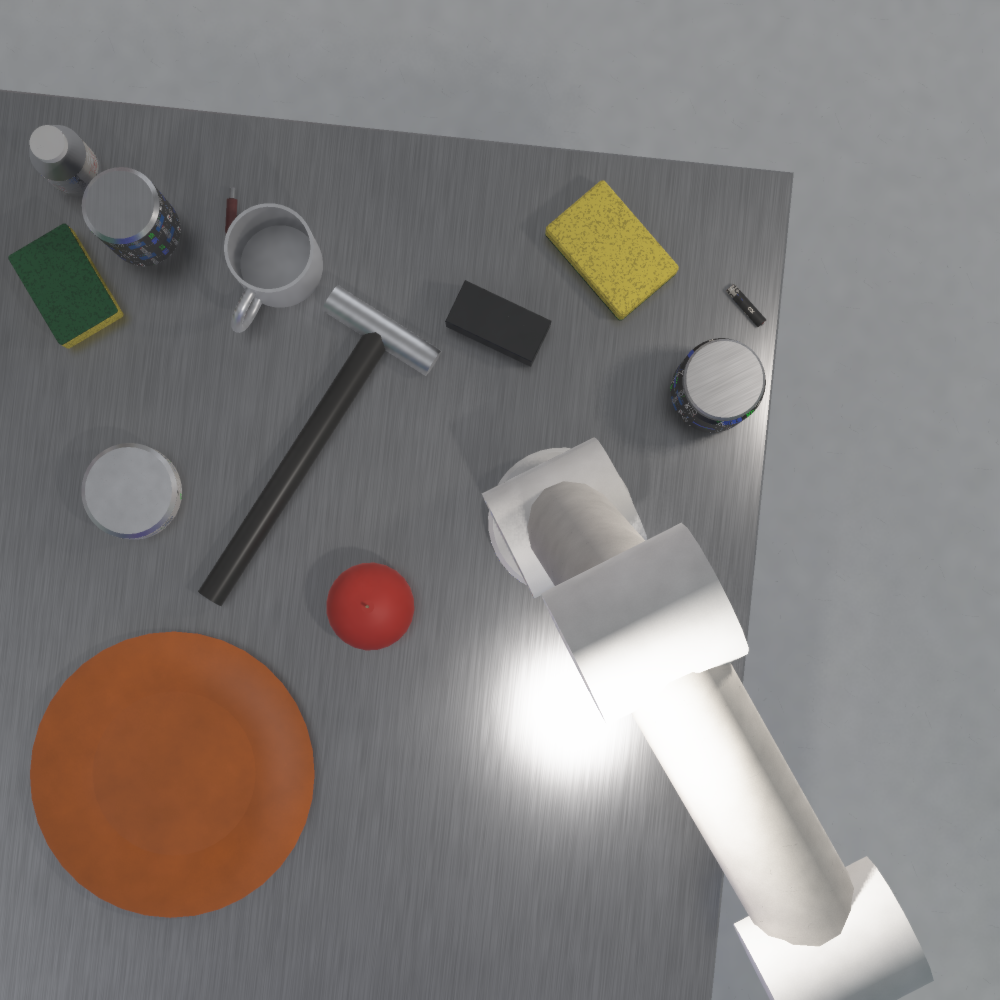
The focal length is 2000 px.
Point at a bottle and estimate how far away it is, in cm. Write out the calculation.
Pixel: (63, 159)
Edges: (44, 177), (81, 139)
Apparent size = sqrt((81 - 44)**2 + (177 - 139)**2) = 53 px
Physical size ~ 4.6 cm
Distance from the camera = focal length * physical size / apparent size = 2000 * 4.6 / 53 = 173.6 cm
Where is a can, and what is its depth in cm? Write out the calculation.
Pixel: (131, 216)
Edges: (104, 243), (157, 190)
Apparent size = sqrt((157 - 104)**2 + (243 - 190)**2) = 75 px
Physical size ~ 6.3 cm
Distance from the camera = focal length * physical size / apparent size = 2000 * 6.3 / 75 = 168.0 cm
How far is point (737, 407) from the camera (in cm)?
170.4
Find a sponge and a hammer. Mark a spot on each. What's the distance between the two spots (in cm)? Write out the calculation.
Sponge: pixel (611, 250), depth ~ 178.3 cm
Hammer: pixel (319, 428), depth ~ 177.9 cm
Offset across the image ~ 30.5 cm
Depth offset = 178.3 - 177.9 = 0.4 cm
Total distance = sqrt(offset across the image**2 + depth offset**2) = sqrt(30.5**2 + 0.4**2) = 30.5 cm
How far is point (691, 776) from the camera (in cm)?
135.5
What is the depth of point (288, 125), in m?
1.82
